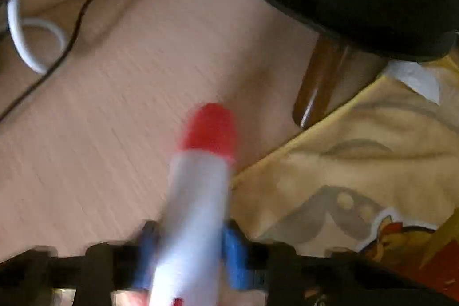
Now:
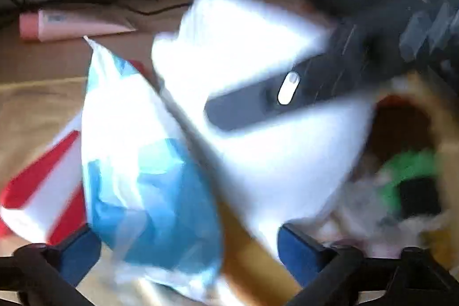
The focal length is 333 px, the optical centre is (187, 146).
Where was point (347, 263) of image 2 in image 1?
on the gripper
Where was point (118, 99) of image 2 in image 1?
out of view
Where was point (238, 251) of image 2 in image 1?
out of view
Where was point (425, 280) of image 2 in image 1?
on the gripper
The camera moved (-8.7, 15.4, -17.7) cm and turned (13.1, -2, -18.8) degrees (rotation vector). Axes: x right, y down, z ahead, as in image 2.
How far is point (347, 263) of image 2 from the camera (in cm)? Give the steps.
Match in image 1: it moves with the camera, so can't triangulate
Estimated depth ≈ 8.2 cm
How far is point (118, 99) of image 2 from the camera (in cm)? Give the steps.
Match in image 1: out of view, so can't triangulate
Estimated depth ≈ 13.8 cm
